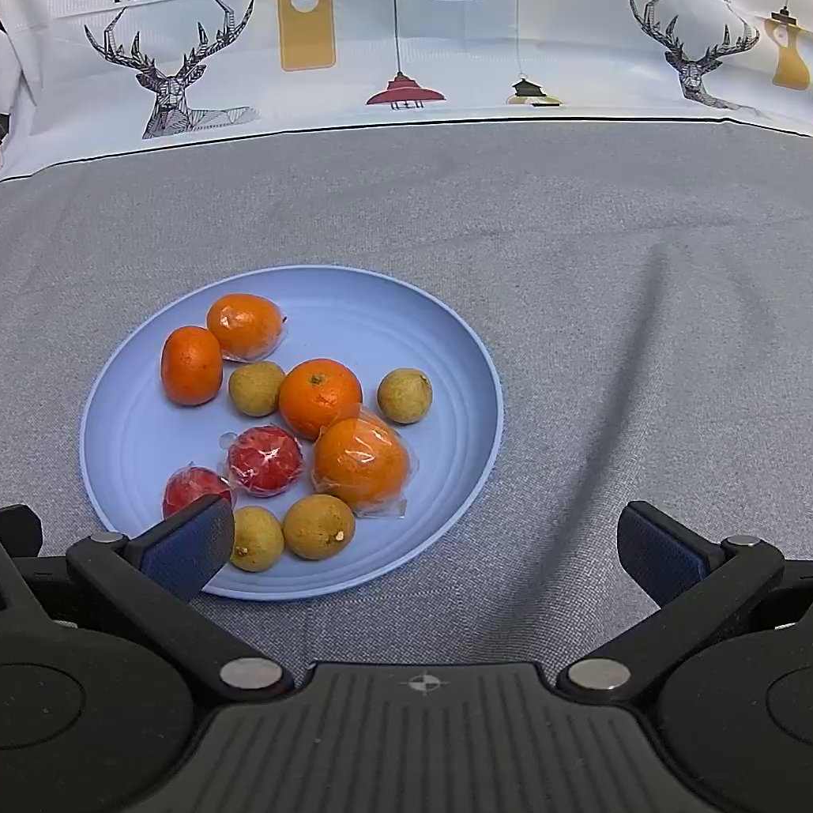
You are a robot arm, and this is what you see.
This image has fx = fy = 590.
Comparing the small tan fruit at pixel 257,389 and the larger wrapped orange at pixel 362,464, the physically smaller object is the small tan fruit.
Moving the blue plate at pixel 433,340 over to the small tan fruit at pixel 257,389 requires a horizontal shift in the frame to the left.
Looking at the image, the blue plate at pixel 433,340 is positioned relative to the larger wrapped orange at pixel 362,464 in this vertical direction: up.
